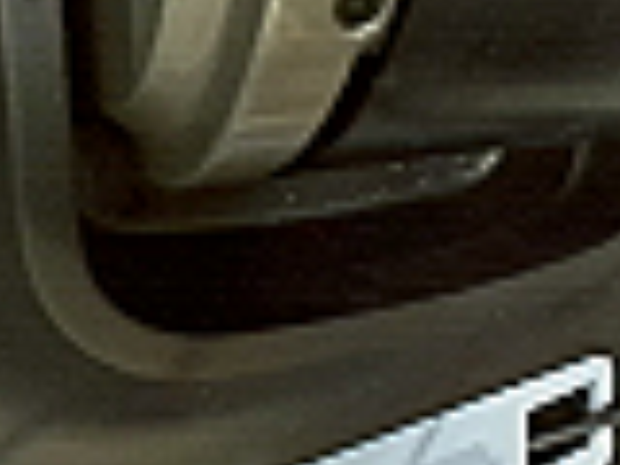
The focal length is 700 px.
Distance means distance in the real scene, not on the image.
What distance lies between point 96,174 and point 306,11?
11.9 centimetres

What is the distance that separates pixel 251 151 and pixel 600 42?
0.210 feet

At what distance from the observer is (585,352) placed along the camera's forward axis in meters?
0.258

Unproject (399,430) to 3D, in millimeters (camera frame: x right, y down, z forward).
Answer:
(28, 62, 216)

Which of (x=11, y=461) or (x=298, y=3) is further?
(x=11, y=461)

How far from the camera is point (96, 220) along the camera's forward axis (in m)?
0.196

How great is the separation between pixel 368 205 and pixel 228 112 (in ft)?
0.483

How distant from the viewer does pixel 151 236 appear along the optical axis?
202 millimetres

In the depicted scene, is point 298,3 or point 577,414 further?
point 577,414

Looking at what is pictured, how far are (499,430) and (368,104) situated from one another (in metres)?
0.168

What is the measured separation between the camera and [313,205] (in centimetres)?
23.4

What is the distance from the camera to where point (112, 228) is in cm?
19.8

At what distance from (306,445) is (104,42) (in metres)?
0.126

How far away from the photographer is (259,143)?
0.355 ft

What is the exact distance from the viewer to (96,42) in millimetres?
123

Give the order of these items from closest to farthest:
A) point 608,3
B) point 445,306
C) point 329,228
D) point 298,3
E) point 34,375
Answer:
point 298,3
point 608,3
point 34,375
point 445,306
point 329,228

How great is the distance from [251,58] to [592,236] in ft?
0.545

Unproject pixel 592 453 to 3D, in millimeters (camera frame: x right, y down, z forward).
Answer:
(112, 87, 265)

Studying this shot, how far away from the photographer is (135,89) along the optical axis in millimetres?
111

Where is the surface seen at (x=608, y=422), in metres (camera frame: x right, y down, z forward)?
(0.115, 0.073, 0.259)

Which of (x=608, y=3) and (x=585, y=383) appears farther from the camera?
(x=585, y=383)

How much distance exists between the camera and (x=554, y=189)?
9.90 inches

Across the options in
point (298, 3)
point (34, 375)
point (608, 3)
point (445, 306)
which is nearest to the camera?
point (298, 3)
